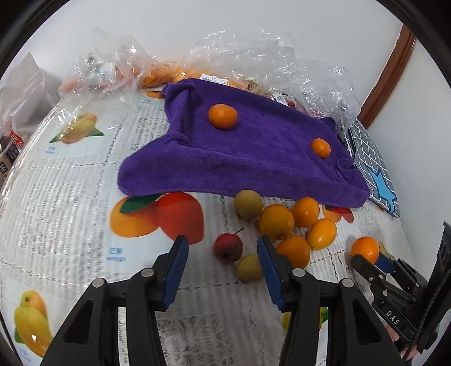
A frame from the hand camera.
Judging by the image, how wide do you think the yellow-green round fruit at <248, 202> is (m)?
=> 0.026 metres
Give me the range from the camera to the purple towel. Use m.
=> 0.231 metres
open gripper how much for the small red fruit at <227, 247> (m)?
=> 0.023 metres
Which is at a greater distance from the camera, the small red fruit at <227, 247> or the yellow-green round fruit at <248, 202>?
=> The yellow-green round fruit
